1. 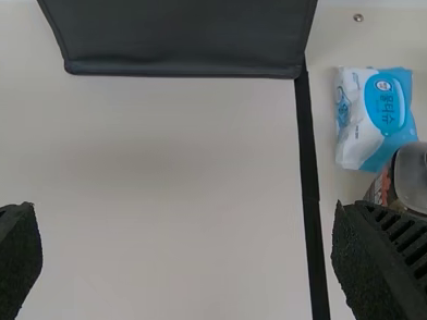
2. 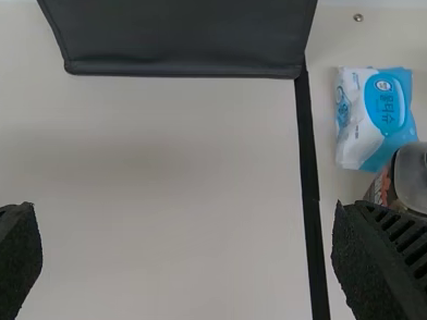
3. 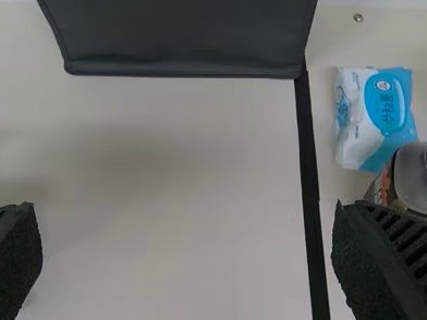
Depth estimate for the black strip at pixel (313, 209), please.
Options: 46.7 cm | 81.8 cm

46.7 cm

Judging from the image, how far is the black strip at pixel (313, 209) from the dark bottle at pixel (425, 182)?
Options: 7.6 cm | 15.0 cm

15.0 cm

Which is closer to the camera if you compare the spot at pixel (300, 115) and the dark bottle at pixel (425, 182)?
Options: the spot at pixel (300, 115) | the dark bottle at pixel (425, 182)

the dark bottle at pixel (425, 182)

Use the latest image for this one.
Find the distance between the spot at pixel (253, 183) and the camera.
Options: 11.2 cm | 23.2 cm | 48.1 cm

48.1 cm

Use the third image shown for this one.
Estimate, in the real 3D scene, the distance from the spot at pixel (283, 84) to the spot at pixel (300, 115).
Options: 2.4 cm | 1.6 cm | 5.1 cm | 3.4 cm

5.1 cm

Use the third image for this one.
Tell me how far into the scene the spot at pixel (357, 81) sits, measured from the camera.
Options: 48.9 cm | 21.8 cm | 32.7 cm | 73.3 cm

48.9 cm

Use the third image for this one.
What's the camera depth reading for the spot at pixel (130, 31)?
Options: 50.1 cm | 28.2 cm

50.1 cm

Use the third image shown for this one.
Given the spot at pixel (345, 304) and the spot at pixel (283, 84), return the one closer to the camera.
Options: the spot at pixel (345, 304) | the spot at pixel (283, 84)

the spot at pixel (345, 304)

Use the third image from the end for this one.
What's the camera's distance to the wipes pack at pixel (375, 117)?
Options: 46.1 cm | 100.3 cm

46.1 cm

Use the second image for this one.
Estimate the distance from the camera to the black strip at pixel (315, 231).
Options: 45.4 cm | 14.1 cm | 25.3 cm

45.4 cm

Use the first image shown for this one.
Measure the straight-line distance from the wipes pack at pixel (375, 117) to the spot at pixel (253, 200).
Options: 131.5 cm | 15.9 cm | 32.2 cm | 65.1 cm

15.9 cm

